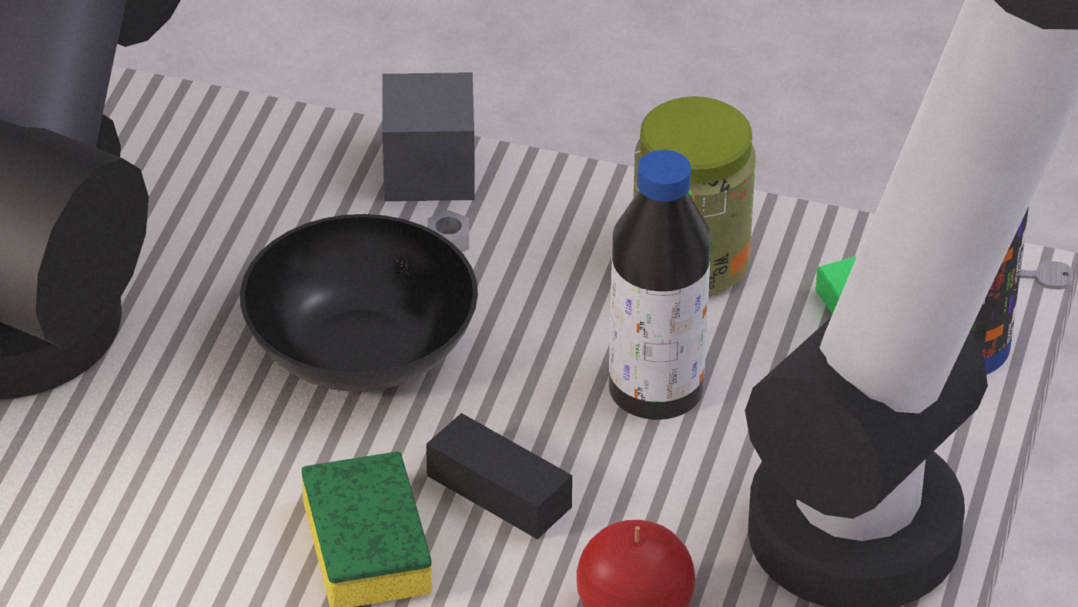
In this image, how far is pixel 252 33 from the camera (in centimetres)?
371.5

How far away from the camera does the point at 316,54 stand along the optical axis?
3.692m

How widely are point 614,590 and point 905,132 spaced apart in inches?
64.22

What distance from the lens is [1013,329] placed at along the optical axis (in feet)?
7.440

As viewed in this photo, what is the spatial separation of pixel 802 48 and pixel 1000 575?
727 mm

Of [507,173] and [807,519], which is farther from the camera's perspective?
[507,173]

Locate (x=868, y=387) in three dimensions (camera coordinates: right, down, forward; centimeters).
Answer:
(17.8, 4.5, 200.1)

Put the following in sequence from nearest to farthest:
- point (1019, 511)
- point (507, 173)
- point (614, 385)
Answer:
point (614, 385), point (507, 173), point (1019, 511)

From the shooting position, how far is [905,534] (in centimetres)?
209.3

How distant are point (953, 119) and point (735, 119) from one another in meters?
0.411

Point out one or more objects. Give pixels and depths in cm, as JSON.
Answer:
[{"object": "nut", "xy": [452, 226], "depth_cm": 232.4}, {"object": "cube", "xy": [428, 136], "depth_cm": 231.5}]

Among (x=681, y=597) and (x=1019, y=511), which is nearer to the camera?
(x=681, y=597)

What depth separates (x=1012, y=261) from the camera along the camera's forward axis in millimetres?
2184

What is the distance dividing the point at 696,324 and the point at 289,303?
0.855 ft

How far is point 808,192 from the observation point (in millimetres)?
3543

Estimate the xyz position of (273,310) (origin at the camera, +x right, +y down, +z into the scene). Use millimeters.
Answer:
(-161, 4, 2249)

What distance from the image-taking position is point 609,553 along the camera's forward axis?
2049 mm

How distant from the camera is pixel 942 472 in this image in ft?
6.984
